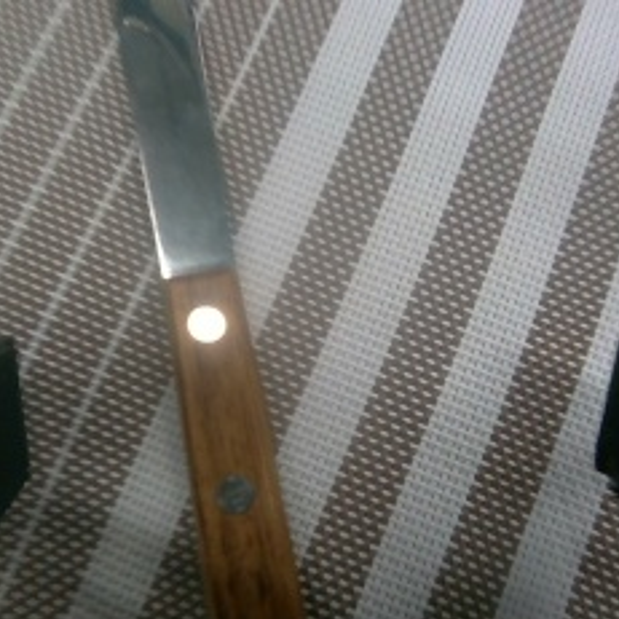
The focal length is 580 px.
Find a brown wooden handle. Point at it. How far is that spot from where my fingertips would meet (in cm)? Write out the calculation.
Where the fingertips would meet: pixel (302, 355), depth ≈ 11.2 cm
Brown wooden handle: pixel (242, 526), depth ≈ 8.0 cm
Forward = object depth - fingertip depth = 8.0 - 11.2 = -3.2 cm
Right of the fingertips ≈ -1.1 cm
Down from the fingertips ≈ 2.2 cm
Straight-line distance = sqrt(forward^2 + right^2 + down^2) = sqrt((-3.2)^2 + (-1.1)^2 + 2.2^2) = 4.0 cm
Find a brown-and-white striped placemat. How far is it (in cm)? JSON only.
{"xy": [526, 167], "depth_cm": 11.1}
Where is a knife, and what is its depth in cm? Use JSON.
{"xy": [250, 582], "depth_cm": 7.9}
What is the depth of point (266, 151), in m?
0.11
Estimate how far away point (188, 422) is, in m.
0.08
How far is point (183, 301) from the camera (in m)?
0.09
